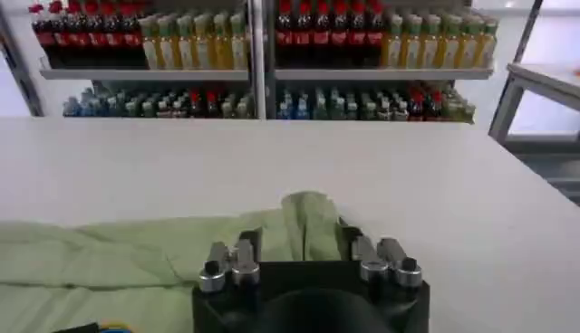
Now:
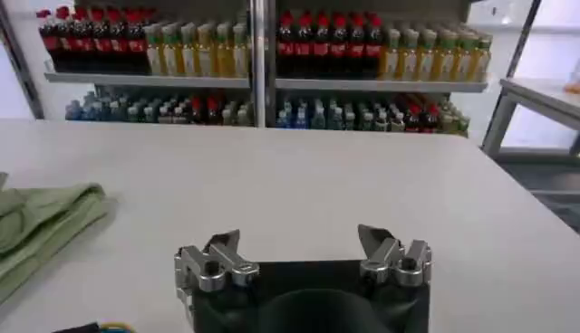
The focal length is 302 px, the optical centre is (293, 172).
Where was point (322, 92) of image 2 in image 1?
[323, 83]
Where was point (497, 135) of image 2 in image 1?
[504, 122]
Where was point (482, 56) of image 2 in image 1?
[488, 41]
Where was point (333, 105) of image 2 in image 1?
[334, 95]
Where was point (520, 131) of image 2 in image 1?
[528, 117]
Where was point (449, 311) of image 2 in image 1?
[464, 314]
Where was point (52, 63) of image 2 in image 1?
[47, 60]
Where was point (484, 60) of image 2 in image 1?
[490, 45]
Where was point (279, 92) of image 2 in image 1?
[279, 84]
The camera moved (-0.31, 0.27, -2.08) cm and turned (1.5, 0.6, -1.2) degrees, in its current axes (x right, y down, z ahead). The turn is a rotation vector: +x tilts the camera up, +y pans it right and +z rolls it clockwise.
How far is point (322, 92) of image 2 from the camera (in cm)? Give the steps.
In image 1: (323, 83)
Lens distortion: small
Without the rotation = (323, 83) rotated by (-1.5, -0.6, 1.2) degrees = (321, 92)
Parallax in x = 321 - 322 = -1 px, too small to triangulate
Depth ≈ 148.7 cm
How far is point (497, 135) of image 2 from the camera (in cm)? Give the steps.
In image 1: (504, 122)
Lens distortion: small
Without the rotation = (504, 122) rotated by (-1.5, -0.6, 1.2) degrees = (499, 135)
Parallax in x = 499 - 497 = 2 px, too small to triangulate
Depth ≈ 115.0 cm
